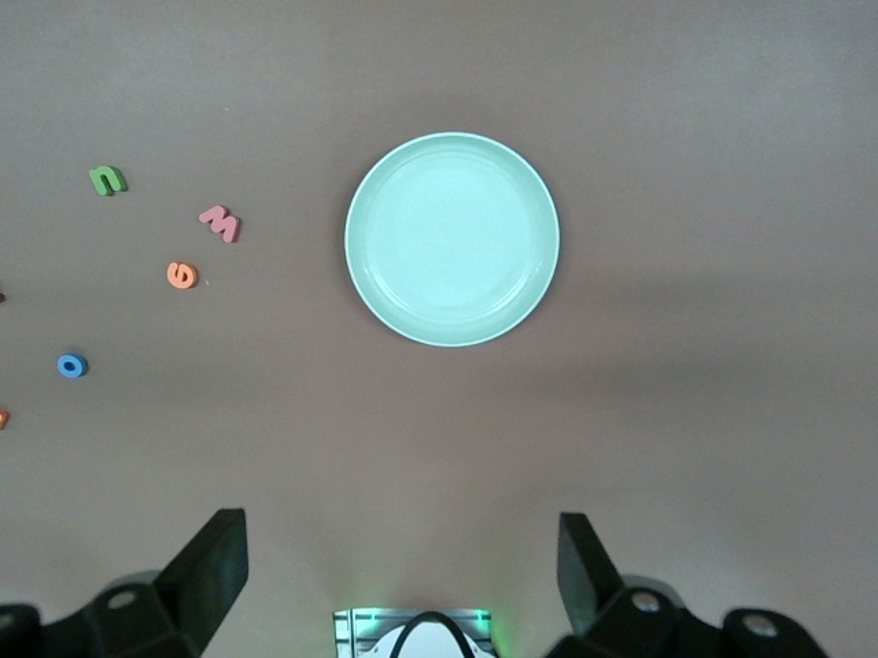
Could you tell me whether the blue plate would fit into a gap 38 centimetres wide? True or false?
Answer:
True.
